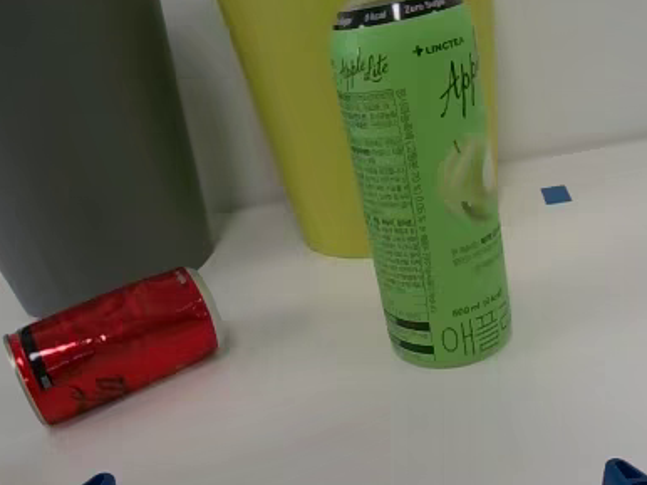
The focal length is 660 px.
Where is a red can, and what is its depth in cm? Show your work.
Pixel: (114, 346)
Edge pixels: (21, 384), (211, 308)
Span in the image = √((211 − 21)² + (384 − 308)²) = 205 px
Physical span ≈ 10.1 cm
Distance from the camera = focal length × physical span / span in the image = 660 × 10.1 / 205 = 32.5 cm
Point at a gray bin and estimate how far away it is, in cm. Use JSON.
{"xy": [77, 119], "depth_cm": 41.6}
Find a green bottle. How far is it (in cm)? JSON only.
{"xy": [424, 170], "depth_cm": 27.6}
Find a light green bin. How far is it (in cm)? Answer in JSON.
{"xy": [280, 9], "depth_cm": 38.7}
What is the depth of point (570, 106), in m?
0.577
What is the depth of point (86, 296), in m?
0.468
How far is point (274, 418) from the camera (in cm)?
31.6
